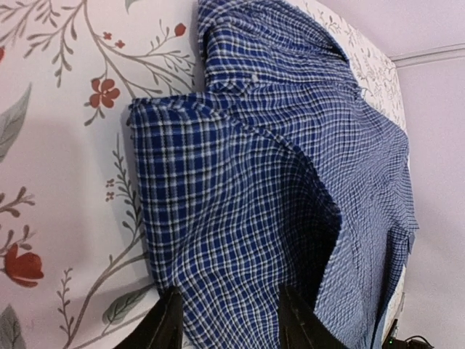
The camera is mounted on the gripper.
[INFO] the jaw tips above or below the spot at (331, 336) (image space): above
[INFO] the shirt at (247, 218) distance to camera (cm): 12.3
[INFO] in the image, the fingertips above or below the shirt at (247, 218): below
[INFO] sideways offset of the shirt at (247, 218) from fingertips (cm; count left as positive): -0.8
